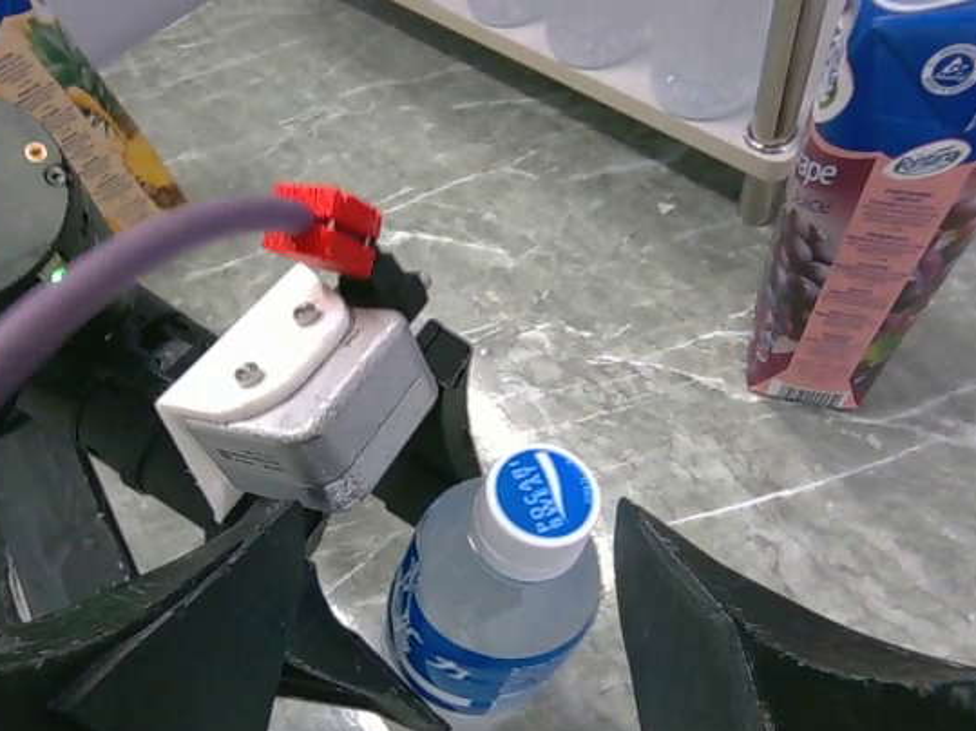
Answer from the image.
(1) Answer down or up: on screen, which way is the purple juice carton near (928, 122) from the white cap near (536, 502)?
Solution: up
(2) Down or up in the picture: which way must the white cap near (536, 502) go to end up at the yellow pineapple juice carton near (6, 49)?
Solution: up
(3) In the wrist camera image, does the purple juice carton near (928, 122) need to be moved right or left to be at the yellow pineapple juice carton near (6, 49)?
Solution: left
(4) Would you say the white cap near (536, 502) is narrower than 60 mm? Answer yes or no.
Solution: Yes.
